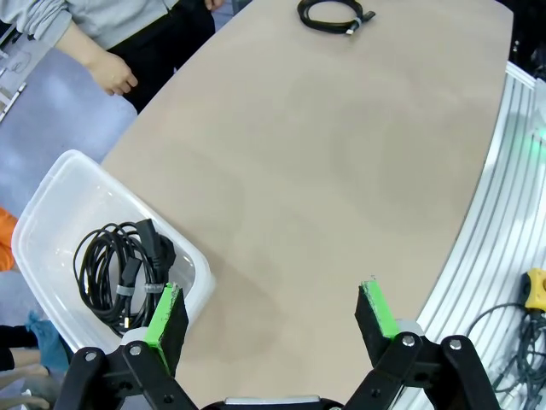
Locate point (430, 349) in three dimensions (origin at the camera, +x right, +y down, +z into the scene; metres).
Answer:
(0.054, 0.048, 0.090)

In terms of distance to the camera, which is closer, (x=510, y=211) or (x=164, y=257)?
(x=164, y=257)

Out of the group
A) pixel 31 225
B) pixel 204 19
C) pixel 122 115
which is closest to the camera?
pixel 31 225

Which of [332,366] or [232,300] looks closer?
[332,366]

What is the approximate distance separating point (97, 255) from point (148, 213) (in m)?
0.146

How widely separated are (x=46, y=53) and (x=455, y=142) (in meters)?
3.389

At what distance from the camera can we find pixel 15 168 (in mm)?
1739

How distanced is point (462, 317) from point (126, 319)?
23.09 inches

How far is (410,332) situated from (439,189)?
41.0cm

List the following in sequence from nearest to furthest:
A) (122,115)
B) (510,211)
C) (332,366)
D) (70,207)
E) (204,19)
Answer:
(332,366) < (70,207) < (510,211) < (204,19) < (122,115)

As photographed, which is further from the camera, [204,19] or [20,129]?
[20,129]

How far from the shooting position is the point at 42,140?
177.2 centimetres

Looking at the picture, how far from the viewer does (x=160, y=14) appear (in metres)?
0.645

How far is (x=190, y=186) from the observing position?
49.1 cm

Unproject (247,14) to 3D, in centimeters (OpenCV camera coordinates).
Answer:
(-5.8, -45.1, 61.4)

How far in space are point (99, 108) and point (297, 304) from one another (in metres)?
1.973

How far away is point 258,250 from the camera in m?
0.445

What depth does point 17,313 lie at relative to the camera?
1400 millimetres

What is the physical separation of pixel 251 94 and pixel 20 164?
2.201 metres

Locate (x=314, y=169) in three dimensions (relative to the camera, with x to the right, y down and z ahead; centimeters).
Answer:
(6.4, -6.3, 47.3)

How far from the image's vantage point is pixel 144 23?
2.080ft

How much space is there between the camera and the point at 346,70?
0.526 metres

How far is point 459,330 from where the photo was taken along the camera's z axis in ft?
1.619
